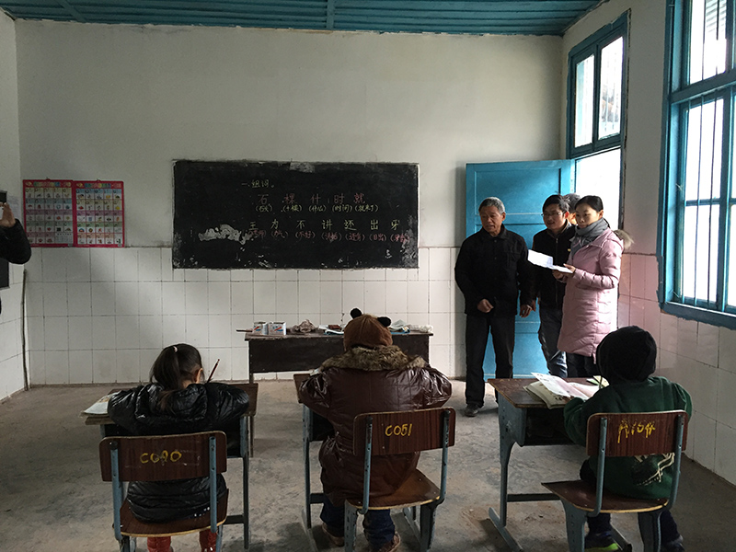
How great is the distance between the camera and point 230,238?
5.29 metres

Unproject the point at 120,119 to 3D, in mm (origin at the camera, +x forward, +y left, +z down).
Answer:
(5133, 2205, -1400)

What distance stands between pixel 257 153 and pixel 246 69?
2.47ft

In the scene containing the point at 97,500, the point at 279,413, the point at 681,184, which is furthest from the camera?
the point at 279,413

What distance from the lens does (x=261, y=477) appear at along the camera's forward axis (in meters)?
3.32

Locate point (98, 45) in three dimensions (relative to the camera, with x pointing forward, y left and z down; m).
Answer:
(5.07, 2.37, -2.03)

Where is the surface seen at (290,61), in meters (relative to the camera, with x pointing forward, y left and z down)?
(5.25, 0.71, -1.96)

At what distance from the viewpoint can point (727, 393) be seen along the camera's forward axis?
3199 mm

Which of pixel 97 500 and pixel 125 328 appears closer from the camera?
pixel 97 500

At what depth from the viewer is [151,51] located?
5.12m

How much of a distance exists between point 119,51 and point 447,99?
299cm

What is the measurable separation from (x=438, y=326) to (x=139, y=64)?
3.63m

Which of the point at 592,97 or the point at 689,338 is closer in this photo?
the point at 689,338

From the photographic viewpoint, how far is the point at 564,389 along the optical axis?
7.97 ft

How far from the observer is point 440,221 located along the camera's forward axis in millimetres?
5496

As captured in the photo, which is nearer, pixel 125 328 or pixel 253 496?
pixel 253 496

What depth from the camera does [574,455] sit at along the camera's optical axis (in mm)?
3617

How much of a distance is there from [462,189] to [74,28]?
3.74 meters

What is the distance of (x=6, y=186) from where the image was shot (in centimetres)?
484

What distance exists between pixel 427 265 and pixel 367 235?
647mm

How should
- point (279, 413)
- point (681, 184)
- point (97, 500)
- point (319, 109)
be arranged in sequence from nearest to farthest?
point (97, 500), point (681, 184), point (279, 413), point (319, 109)

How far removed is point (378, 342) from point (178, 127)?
149 inches

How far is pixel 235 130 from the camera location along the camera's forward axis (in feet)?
17.2
